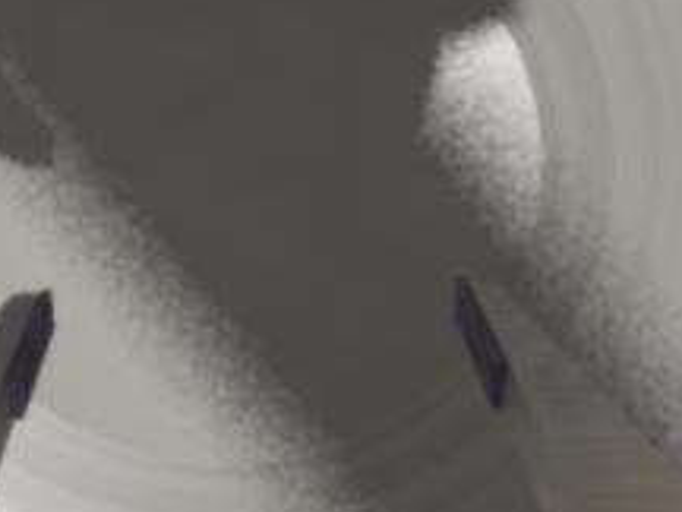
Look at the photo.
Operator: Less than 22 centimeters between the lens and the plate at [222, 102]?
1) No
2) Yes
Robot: 2
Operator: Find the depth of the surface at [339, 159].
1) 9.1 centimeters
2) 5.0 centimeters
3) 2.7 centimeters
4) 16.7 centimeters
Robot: 4
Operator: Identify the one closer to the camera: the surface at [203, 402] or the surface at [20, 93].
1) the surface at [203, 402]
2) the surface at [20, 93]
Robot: 2
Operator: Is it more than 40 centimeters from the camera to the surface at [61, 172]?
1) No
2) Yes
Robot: 1
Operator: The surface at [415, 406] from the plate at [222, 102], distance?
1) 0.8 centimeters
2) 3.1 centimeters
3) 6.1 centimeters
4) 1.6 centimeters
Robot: 3
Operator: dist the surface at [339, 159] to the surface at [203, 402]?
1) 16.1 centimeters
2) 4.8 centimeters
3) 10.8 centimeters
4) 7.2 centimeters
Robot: 2
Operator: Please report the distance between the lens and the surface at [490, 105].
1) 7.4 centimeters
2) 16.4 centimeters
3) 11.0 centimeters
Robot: 2
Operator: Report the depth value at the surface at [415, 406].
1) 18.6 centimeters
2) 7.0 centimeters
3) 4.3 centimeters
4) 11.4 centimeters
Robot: 1
